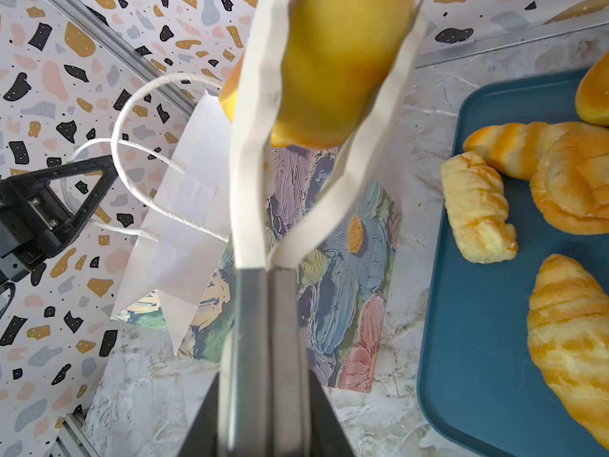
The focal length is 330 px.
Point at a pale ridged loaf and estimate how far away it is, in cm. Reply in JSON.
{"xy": [477, 215], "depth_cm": 31.8}
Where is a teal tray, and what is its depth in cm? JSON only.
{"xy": [463, 367], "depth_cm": 32.2}
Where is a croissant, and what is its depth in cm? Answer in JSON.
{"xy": [593, 357], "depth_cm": 24.0}
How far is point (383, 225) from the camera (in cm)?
38.6
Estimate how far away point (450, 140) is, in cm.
42.9
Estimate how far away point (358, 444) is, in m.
0.35
